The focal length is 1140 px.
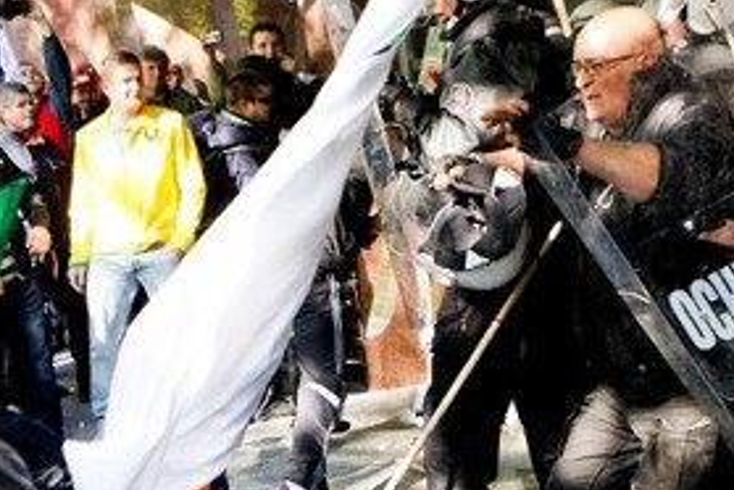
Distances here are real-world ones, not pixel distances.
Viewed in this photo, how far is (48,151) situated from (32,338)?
7.14 ft

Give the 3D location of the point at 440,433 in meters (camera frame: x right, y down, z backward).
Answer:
(0.24, 0.62, -3.76)

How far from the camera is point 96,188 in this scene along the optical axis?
575cm

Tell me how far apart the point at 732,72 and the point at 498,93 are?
1241mm

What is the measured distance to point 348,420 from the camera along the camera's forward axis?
6422 mm

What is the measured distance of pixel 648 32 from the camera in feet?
8.92

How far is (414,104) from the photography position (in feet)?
13.7

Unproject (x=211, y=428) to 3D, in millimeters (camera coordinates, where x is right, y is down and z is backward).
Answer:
(-167, 201, -1298)

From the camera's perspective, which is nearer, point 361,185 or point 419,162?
point 419,162

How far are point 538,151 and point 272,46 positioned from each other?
182 inches

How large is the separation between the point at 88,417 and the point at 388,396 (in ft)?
5.98

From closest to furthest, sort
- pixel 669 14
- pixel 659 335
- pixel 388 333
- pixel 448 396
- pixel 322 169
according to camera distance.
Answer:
1. pixel 322 169
2. pixel 659 335
3. pixel 448 396
4. pixel 669 14
5. pixel 388 333

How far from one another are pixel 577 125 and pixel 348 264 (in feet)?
7.65

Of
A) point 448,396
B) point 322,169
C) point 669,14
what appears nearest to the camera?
point 322,169

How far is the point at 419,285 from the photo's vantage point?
14.5 ft

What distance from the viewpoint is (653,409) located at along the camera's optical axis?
2.76m

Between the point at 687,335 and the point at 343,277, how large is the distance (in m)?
2.92

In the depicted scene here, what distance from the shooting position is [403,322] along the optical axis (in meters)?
6.42

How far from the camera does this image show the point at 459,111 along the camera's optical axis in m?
3.62

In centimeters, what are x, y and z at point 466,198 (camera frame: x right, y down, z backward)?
(31, -14, -351)

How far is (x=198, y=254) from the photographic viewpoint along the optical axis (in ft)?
4.22

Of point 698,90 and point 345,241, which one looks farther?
point 345,241

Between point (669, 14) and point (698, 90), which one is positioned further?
point (669, 14)
